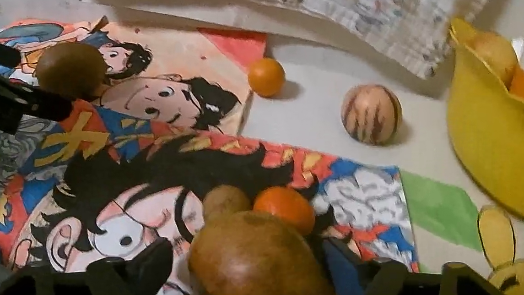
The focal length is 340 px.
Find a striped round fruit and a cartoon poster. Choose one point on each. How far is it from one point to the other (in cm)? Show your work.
Striped round fruit: at (371, 110), depth ≈ 24.7 cm
Cartoon poster: at (183, 79), depth ≈ 31.5 cm
Difference in the image plane ≈ 16.0 cm
Depth difference = 31.5 - 24.7 = 6.8 cm
Straight-line distance = sqrt(difference in the image plane^2 + depth difference^2) = sqrt(16.0^2 + 6.8^2) = 17.4 cm
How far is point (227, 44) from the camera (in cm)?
35.4
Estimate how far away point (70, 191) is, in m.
0.199
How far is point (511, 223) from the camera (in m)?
0.214
